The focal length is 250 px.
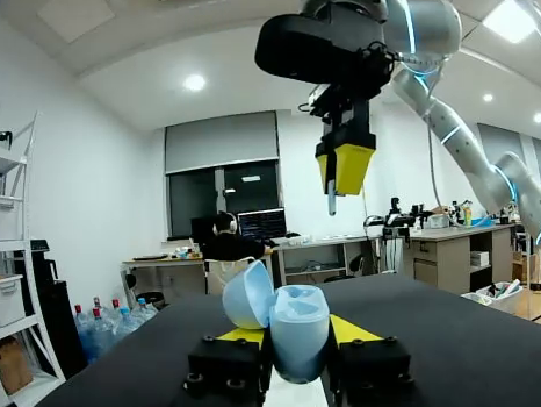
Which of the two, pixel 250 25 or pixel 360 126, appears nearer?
pixel 360 126

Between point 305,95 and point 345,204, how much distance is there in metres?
1.41

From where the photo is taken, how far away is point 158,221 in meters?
3.01

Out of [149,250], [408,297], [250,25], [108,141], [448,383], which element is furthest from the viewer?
[149,250]

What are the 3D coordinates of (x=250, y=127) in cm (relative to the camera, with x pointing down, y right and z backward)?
(-100.9, -28.3, -313.9)

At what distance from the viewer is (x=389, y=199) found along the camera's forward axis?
2840mm

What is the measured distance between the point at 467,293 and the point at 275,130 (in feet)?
9.28

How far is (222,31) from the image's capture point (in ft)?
5.14

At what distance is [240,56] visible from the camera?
1915 mm

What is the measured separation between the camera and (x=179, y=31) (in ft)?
4.85

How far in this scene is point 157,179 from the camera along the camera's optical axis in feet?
10.17

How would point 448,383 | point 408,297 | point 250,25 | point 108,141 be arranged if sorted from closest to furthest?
point 448,383
point 408,297
point 250,25
point 108,141

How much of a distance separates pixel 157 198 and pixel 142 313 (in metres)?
1.89

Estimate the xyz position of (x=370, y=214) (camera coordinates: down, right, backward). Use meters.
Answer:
(0.125, 1.241, -2.854)

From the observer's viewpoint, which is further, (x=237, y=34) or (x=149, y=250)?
(x=149, y=250)

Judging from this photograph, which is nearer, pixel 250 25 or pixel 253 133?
pixel 250 25

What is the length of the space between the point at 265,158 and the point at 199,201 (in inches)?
40.43

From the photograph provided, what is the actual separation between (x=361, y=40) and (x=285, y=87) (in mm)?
2630

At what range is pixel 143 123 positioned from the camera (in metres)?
2.84

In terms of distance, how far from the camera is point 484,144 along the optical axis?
109.54 inches

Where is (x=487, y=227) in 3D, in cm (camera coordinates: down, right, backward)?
(16.0, 184.6, -148.3)

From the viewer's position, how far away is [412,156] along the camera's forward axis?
9.004 feet

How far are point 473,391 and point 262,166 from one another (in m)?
3.13
